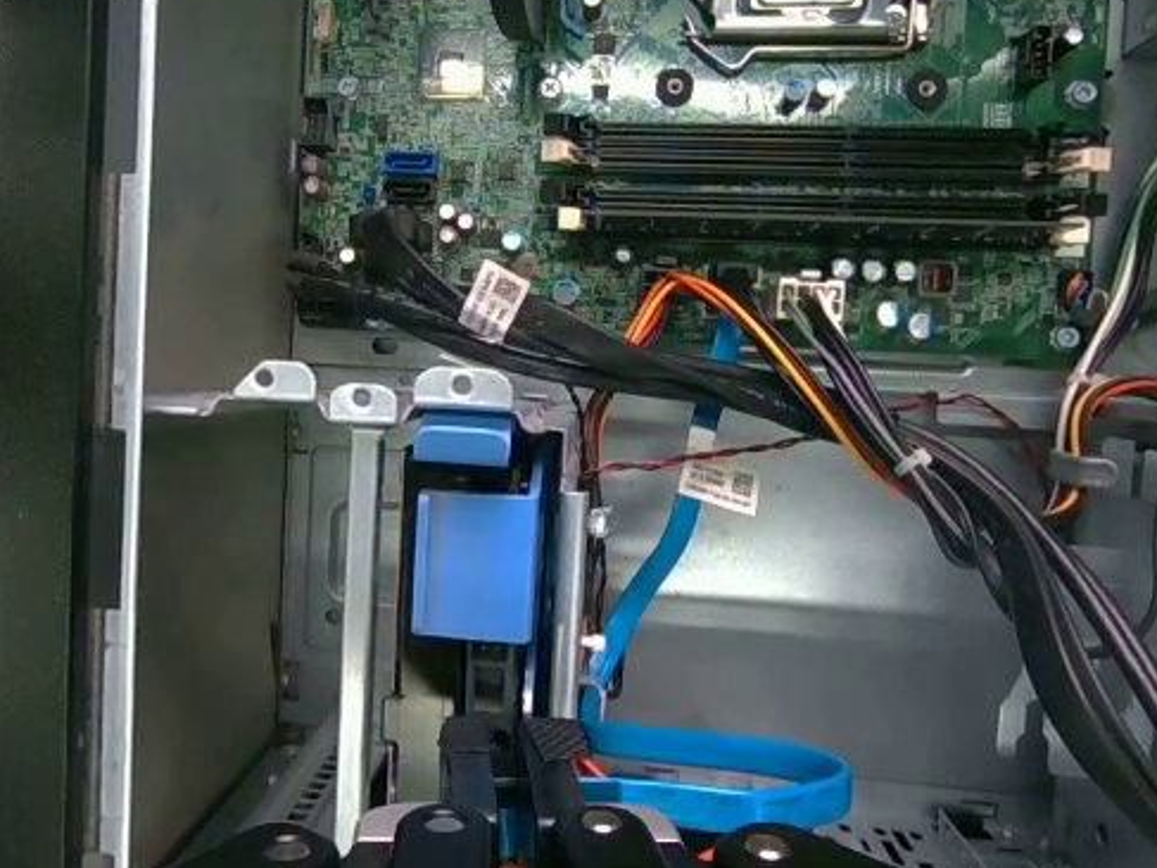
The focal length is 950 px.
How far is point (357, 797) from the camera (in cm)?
17.5
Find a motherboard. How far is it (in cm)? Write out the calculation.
Position in the image: (775, 53)
Edge pixels: (308, 61), (1101, 90)
Size in pixels = √((1101 - 308)² + (90 - 61)²) = 794 px
True size ≈ 24.3 cm
Depth = focal length · true size / size in pixels = 950 · 24.3 / 794 = 29.1 cm
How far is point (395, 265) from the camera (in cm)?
25.7
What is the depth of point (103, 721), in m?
0.168
